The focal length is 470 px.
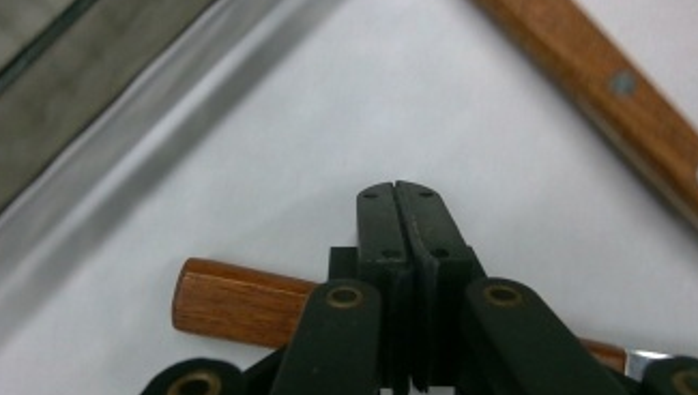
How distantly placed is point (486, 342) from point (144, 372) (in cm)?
8.4

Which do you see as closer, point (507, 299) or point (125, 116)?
point (507, 299)

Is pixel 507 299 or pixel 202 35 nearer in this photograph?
pixel 507 299

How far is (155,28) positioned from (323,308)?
0.089m

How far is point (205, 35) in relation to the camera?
11.8cm

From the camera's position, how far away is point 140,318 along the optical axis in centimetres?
11.1

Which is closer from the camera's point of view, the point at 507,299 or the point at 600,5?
the point at 507,299

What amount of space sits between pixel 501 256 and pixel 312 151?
0.052m

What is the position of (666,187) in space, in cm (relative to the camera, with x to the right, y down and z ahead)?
(7.0, -0.2, 10.1)

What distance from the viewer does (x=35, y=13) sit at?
0.120m

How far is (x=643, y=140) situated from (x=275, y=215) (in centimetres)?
8.5

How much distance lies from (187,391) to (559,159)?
96mm

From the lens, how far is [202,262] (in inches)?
4.32

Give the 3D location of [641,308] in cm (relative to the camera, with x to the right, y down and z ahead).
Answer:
(6.8, 2.6, 10.8)

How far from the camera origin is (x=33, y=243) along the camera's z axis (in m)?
0.114

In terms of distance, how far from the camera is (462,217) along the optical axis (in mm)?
112

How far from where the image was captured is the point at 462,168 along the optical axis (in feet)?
0.371

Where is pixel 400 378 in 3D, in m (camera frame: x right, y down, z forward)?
(0.009, 0.030, 0.077)

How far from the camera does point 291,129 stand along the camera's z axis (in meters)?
0.115

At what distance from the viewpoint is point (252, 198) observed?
0.114 m

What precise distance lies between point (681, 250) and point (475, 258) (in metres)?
0.068
